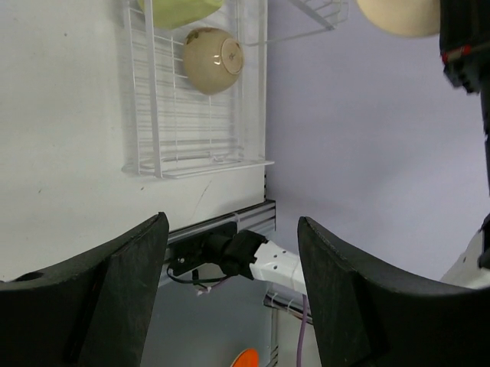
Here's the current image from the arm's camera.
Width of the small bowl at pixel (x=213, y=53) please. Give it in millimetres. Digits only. 106
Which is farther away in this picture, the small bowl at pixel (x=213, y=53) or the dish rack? dish rack
